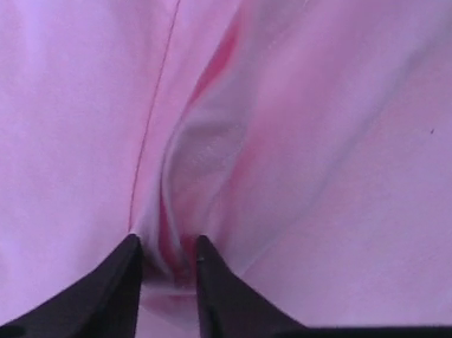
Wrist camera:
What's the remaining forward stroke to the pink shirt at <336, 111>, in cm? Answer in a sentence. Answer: Moving straight along its axis, the tool tip reaches the level of the pink shirt at <336, 111> after 2.9 centimetres.
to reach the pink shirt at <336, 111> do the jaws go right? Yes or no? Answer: Yes
